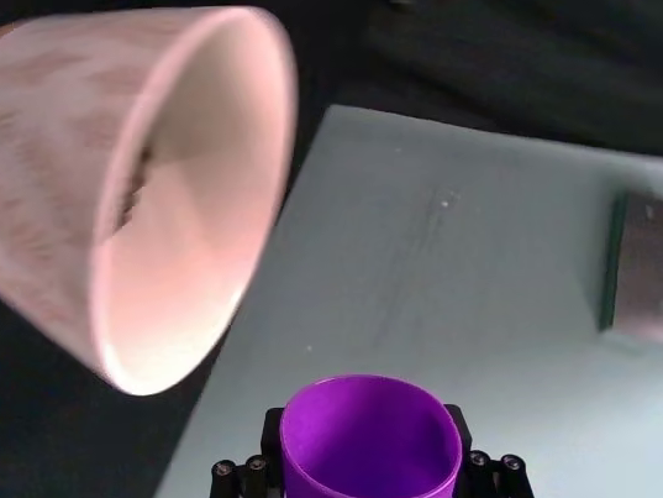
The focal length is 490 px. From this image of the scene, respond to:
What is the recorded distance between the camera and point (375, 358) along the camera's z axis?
756mm

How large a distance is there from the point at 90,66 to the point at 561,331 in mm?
797

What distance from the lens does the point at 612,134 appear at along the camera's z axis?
0.820 metres

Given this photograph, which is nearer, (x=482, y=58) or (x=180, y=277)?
(x=180, y=277)

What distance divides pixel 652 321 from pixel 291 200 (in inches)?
24.07

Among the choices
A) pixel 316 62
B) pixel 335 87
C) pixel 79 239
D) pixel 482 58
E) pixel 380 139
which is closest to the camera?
pixel 79 239

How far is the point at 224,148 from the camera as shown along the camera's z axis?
223mm

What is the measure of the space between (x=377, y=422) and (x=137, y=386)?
3.06 inches

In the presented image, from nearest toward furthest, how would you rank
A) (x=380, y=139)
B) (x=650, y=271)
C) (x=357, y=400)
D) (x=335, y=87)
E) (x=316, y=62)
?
(x=357, y=400) → (x=316, y=62) → (x=335, y=87) → (x=650, y=271) → (x=380, y=139)

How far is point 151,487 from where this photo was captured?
40.6 centimetres

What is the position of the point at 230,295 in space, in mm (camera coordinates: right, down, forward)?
(-46, 22, 223)

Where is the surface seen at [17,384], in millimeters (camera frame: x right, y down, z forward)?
(-148, 64, 227)

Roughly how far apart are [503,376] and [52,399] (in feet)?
2.131

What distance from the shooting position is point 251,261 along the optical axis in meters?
0.234

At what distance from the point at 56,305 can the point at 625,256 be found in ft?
2.824

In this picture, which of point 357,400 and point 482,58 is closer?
point 357,400

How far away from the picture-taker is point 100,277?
11.5cm

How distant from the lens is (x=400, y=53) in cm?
85.2

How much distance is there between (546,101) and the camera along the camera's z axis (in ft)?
2.725

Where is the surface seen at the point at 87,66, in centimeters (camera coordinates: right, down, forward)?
(-6.2, -4.6, 12.2)

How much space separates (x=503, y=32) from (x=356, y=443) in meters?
0.818

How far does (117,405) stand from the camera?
0.320 meters
